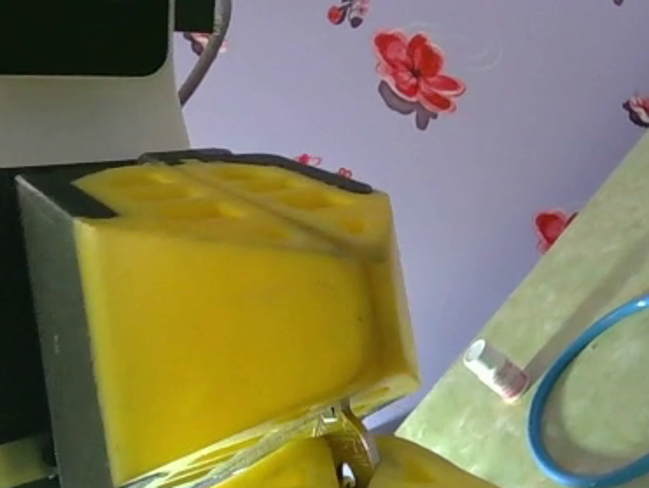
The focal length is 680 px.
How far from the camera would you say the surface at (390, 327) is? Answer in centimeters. 7.9 cm, roughly.
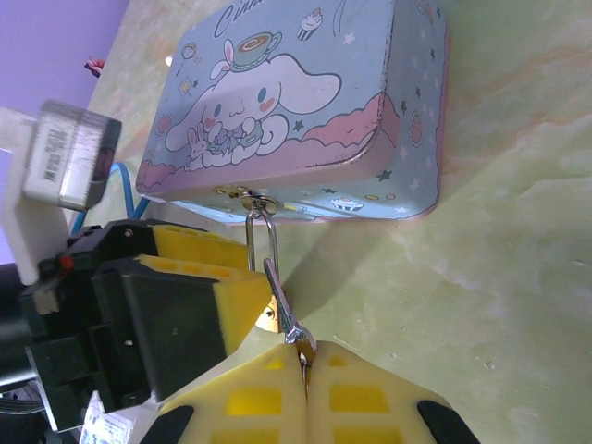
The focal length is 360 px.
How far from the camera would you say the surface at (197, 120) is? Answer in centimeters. 21.0 cm, roughly.
